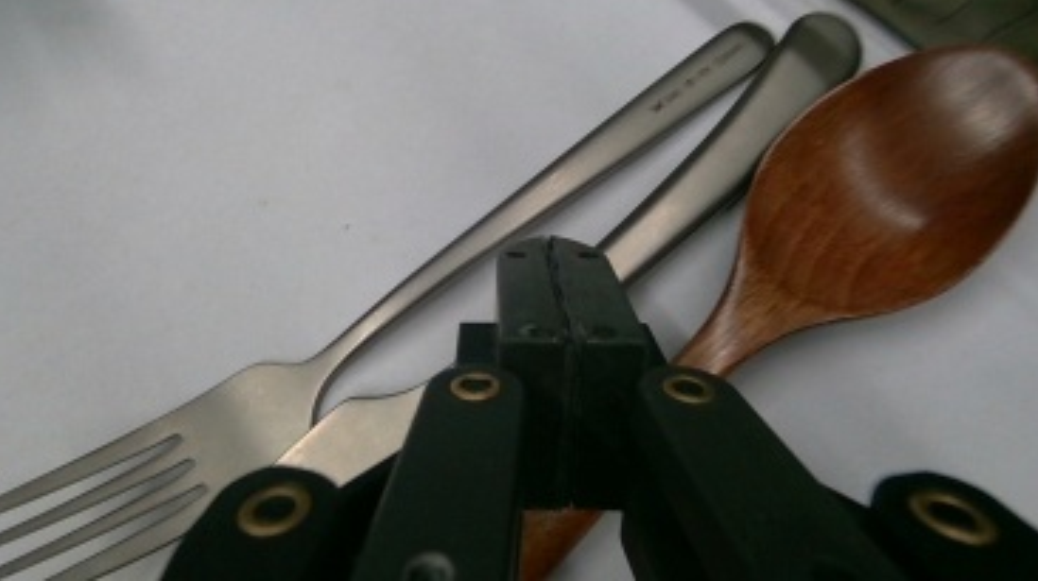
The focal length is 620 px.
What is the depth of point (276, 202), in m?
0.144
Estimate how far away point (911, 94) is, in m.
0.118
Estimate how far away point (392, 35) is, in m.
0.163
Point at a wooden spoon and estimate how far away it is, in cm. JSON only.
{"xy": [900, 174], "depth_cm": 11.3}
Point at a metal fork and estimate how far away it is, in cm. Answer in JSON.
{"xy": [228, 432], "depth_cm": 11.9}
